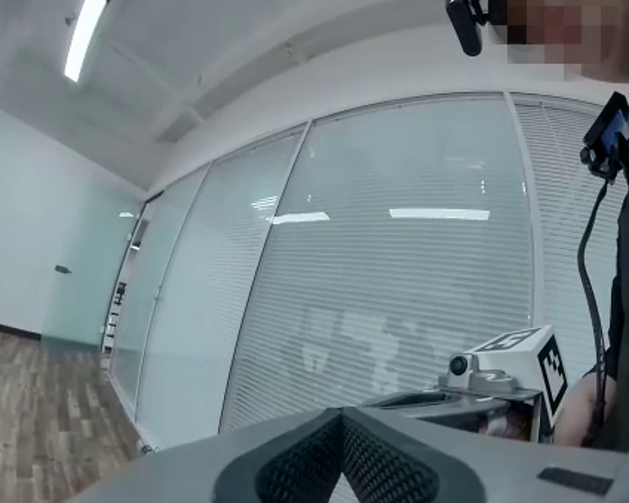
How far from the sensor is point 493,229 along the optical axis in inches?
25.64

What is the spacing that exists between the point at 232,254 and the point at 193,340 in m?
0.56

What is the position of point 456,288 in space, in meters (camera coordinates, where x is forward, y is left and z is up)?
(0.630, -0.456, -0.104)

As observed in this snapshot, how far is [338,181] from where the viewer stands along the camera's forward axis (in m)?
1.11

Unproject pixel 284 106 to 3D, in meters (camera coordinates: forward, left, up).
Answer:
(1.906, 0.283, 1.296)

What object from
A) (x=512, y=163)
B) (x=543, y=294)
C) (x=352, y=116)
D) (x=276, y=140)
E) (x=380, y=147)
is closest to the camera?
(x=543, y=294)

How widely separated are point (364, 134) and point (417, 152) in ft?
1.17

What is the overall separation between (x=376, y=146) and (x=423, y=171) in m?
0.32

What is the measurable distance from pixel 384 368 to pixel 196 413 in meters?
1.05

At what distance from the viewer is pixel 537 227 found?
0.57 m

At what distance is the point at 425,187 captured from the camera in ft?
2.81

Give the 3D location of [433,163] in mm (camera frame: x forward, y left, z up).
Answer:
(888, -499, 398)

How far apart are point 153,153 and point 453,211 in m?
4.62

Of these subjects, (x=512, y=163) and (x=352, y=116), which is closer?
(x=512, y=163)

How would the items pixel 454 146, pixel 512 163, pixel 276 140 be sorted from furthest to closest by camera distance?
pixel 276 140, pixel 454 146, pixel 512 163

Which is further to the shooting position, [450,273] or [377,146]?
[377,146]

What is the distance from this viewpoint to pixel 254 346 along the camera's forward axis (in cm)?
92.8

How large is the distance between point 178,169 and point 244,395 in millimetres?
2963

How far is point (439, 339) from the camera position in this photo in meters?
0.58

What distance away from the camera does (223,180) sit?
1.82 metres

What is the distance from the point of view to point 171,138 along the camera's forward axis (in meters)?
3.60

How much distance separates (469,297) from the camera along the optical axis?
1.958 feet

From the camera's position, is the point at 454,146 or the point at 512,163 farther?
the point at 454,146
